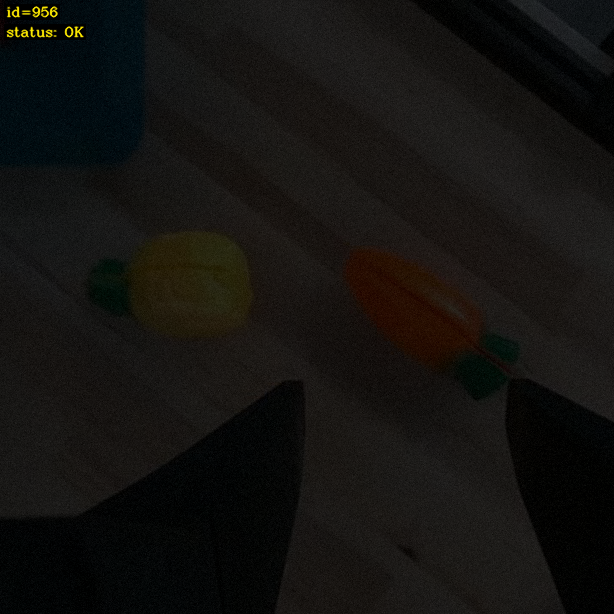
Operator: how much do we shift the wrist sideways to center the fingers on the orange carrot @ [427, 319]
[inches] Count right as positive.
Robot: +0.7
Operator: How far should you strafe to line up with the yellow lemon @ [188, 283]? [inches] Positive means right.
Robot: -3.3
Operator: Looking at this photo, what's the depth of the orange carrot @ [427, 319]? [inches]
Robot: 9.7
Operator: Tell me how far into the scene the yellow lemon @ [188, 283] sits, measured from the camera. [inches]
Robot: 9.1
